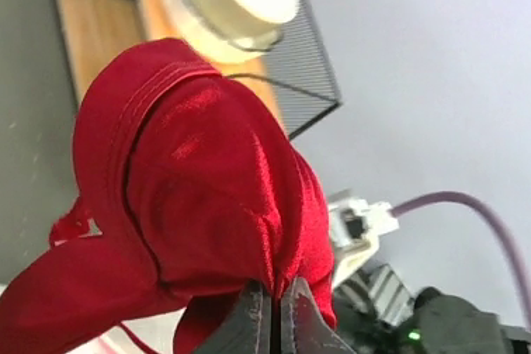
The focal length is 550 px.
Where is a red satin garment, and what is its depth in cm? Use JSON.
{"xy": [197, 177], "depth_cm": 13.0}
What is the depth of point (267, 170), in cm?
12.9
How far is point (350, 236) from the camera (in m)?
0.41
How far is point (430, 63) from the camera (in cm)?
72.6
